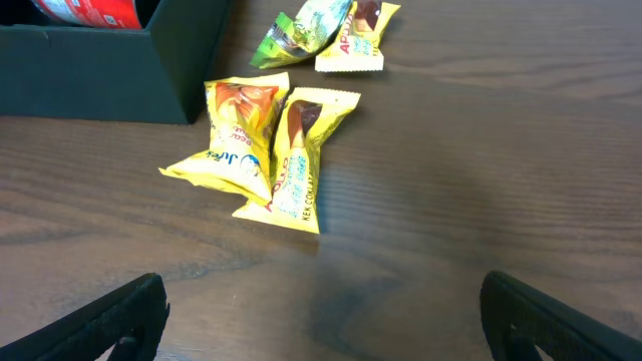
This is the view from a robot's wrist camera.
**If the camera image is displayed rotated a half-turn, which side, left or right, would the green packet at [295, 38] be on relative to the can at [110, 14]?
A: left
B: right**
A

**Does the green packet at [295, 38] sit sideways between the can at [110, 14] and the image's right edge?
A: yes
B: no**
A

